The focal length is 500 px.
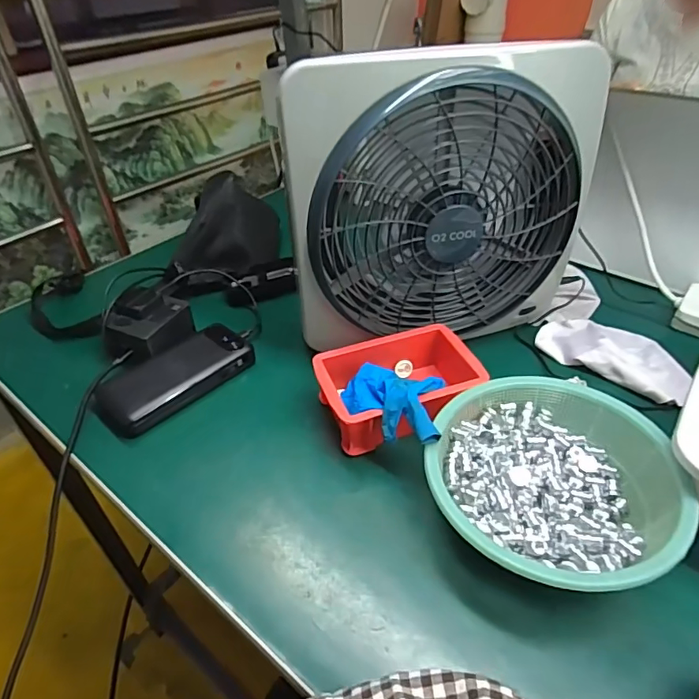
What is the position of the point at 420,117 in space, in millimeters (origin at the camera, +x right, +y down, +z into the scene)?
(63, -206, 443)

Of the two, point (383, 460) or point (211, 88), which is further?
point (211, 88)

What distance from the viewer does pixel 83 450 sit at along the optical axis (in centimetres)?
47.6

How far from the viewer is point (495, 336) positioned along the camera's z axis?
0.603m

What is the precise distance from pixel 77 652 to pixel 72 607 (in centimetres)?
9.9

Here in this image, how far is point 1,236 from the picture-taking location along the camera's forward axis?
1.428 meters

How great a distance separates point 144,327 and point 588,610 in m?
0.499

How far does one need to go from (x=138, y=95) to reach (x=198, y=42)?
11.60 inches

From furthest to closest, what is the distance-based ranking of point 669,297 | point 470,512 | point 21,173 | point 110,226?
point 110,226 > point 21,173 > point 669,297 > point 470,512

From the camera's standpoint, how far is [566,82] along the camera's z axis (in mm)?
451

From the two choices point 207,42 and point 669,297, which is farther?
point 207,42

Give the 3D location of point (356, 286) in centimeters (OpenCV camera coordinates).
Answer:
(0.7, -6.3, 50.2)

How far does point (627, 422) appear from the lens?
41.6cm

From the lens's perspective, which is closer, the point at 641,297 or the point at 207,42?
the point at 641,297

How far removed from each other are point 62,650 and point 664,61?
6.284 ft

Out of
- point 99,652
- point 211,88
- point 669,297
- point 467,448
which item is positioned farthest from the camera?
point 211,88

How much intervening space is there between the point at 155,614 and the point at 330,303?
95.0 centimetres

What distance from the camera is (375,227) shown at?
1.513ft

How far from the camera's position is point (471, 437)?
42.6 cm

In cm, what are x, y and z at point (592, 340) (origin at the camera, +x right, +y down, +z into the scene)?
(27.2, -1.0, 55.7)

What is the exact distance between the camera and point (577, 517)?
1.304ft

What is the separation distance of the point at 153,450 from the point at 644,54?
1.322 meters

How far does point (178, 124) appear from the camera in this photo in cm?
175.8
